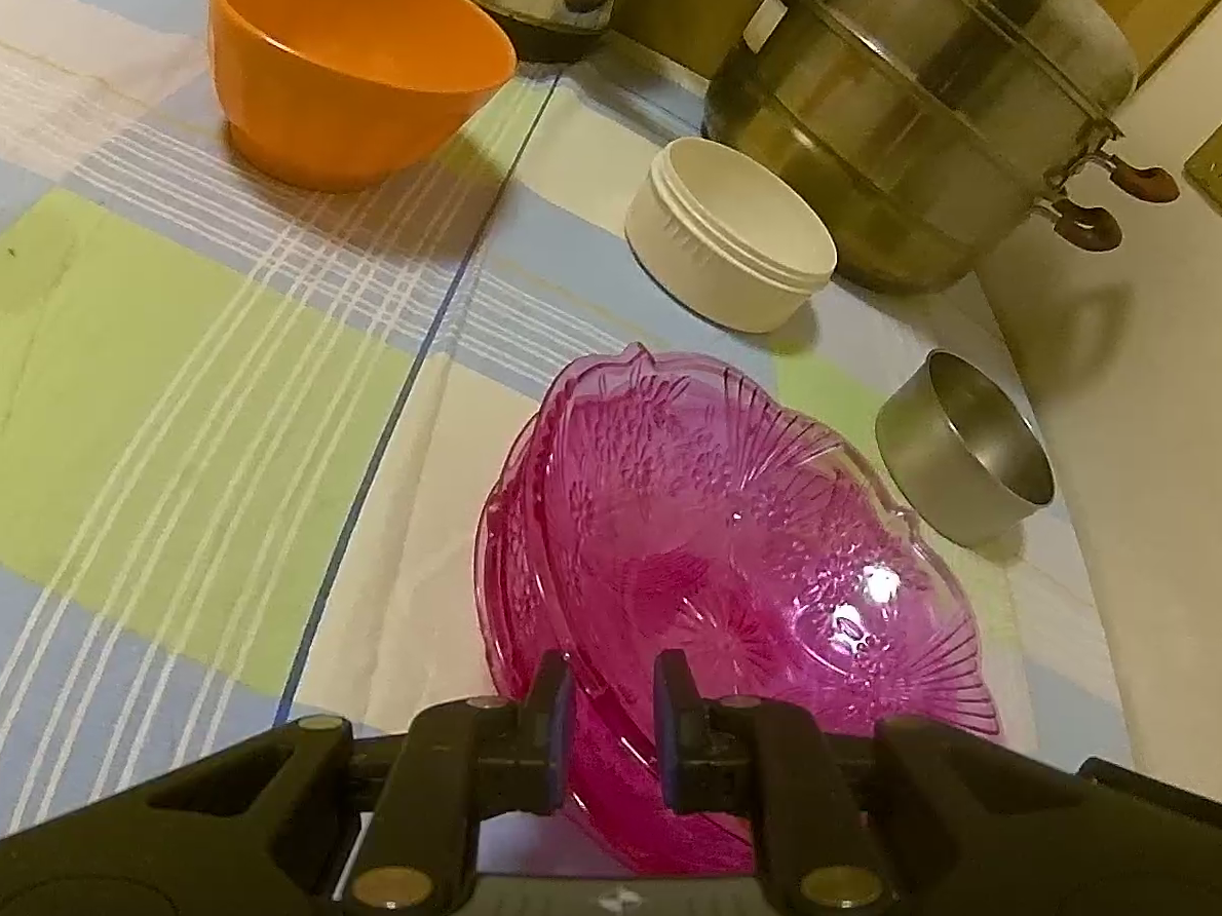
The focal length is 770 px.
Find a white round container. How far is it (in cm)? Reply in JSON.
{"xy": [726, 236], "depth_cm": 36.0}
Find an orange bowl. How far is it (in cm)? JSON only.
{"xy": [378, 93], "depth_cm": 25.2}
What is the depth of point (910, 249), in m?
0.484
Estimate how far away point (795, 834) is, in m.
0.069
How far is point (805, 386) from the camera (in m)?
0.406
